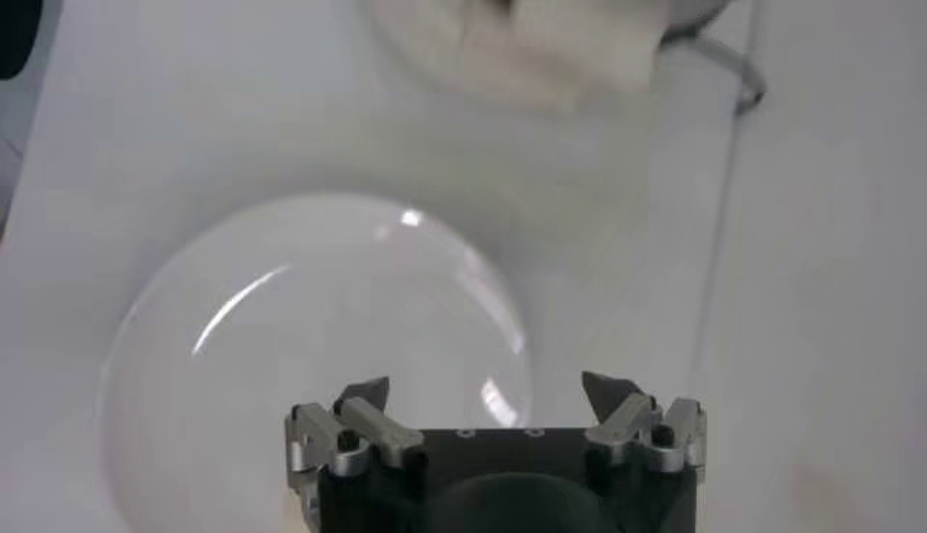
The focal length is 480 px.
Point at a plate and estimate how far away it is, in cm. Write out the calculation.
Position in the image: (217, 377)
Endpoints: (101, 452), (490, 265)
Apparent size = √((490 - 101)² + (452 - 265)²) = 432 px
True size ≈ 30.0 cm
Distance from the camera = focal length × true size / apparent size = 480 × 30.0 / 432 = 33.3 cm
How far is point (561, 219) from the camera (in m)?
0.447
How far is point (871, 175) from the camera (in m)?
0.592
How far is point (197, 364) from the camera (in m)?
0.341
